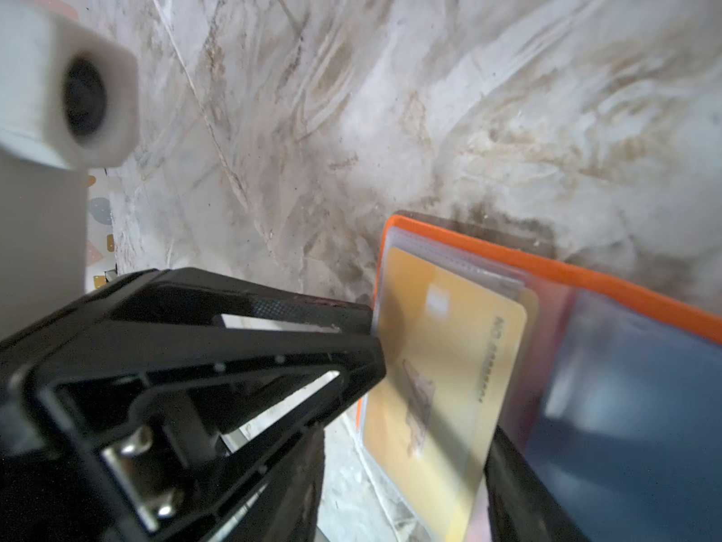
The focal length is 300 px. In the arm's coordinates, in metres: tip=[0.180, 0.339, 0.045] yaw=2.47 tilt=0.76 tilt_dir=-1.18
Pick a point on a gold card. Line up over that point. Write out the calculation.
Gold card: at (445, 366)
Spot straight below the gripper: (421, 424)
Gap right in the image ≈ 0.009 m
Gap up in the image ≈ 0.021 m
Image right, in the arm's axes = (cos(yaw), sin(yaw)) = (cos(2.47), sin(2.47)) = (-0.783, 0.622)
Image up, in the arm's axes = (-sin(yaw), cos(yaw)) = (-0.622, -0.783)
Move = gap right × image right + gap up × image up = 0.009 × (-0.783, 0.622) + 0.021 × (-0.622, -0.783) = (-0.020, -0.011) m
Goal = tip + move = (0.180, 0.339) + (-0.020, -0.011) = (0.160, 0.328) m
Length of the move = √((-0.020)² + (-0.011)²) = 0.023 m
Lined up before the move (within 0.02 m)? 0.023 ≥ 0.02, so no
